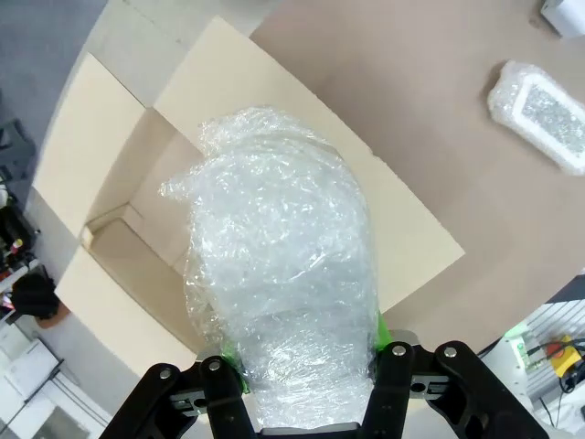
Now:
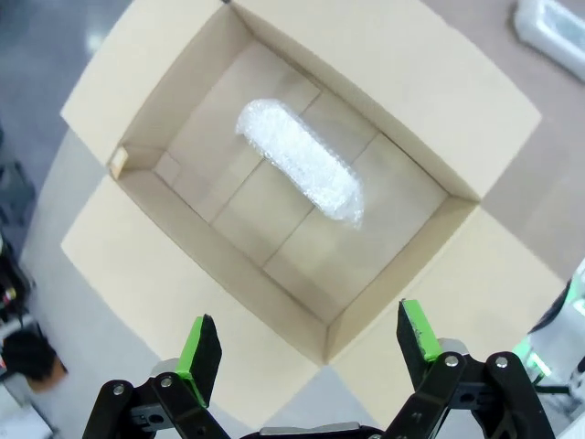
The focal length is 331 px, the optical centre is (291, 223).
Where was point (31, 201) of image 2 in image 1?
[32, 157]
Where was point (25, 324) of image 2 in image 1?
[31, 267]
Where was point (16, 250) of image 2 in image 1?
[21, 200]
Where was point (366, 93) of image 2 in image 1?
hidden
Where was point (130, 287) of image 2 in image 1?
[110, 327]
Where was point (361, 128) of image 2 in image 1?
hidden
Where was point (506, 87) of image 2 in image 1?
[427, 227]
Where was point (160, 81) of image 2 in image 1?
[106, 179]
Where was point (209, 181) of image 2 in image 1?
[167, 234]
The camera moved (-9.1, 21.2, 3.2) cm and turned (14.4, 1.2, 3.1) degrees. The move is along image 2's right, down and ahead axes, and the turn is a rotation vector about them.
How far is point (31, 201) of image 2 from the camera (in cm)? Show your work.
Same point in image 1: (32, 157)
Lens distortion: too large to triangulate
Depth by eye: about 160.7 cm
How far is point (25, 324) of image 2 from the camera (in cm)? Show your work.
Same point in image 1: (31, 267)
Lens distortion: too large to triangulate
Depth by eye: about 175.7 cm
